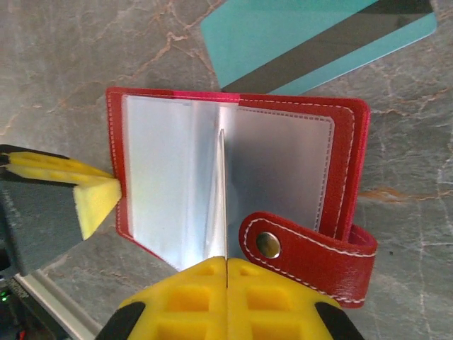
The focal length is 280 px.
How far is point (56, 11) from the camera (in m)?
0.203
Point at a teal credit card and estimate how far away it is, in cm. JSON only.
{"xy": [270, 46], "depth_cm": 12.0}
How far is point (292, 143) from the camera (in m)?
0.107
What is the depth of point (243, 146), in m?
0.123
